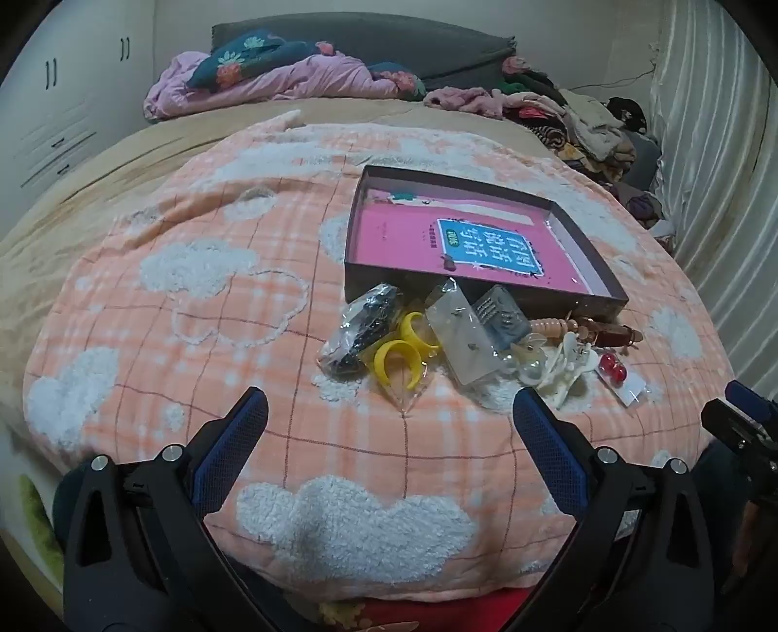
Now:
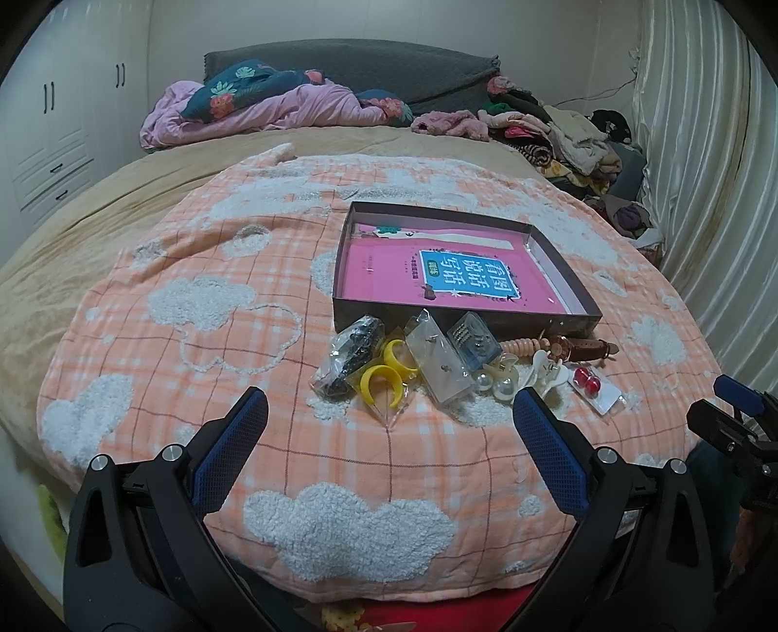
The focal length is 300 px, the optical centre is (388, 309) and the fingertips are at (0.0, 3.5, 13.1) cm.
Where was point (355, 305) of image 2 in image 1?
[369, 271]
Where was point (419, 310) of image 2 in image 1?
[444, 279]
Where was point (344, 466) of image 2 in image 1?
[354, 457]
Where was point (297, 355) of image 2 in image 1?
[302, 327]
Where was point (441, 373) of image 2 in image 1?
[466, 352]
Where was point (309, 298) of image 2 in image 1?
[317, 264]
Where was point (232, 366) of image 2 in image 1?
[227, 338]
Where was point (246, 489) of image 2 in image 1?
[241, 482]
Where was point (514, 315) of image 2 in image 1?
[539, 292]
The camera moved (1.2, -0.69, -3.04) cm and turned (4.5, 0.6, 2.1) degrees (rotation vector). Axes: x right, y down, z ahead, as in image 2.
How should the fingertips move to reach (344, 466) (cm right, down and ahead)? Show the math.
Same point in image 1: (354, 457)
Lens distortion: too large to triangulate
Depth by eye ~ 19.5 cm
Right of the camera ~ -3.2 cm
Down from the camera ~ 11.4 cm
Offset = (right, down, depth) - fingertips = (-3.2, 11.4, 19.5) - (0.0, 3.5, 13.1) = (-3.2, 7.9, 6.4) cm
Between the fingers? no
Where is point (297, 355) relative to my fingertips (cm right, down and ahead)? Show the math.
Same point in image 1: (302, 327)
Lens distortion: small
With the camera's turn undone = (302, 327) rotated by (-4.5, -0.6, -2.1) degrees = (299, 354)
Parallax in x = 299 - 297 = 2 px, too small to triangulate
Depth by eye ~ 25.7 cm
Right of the camera ~ -8.1 cm
Down from the camera ~ 4.1 cm
Offset = (right, down, depth) - fingertips = (-8.1, 4.1, 25.7) - (0.0, 3.5, 13.1) = (-8.1, 0.6, 12.6) cm
Between the fingers? no
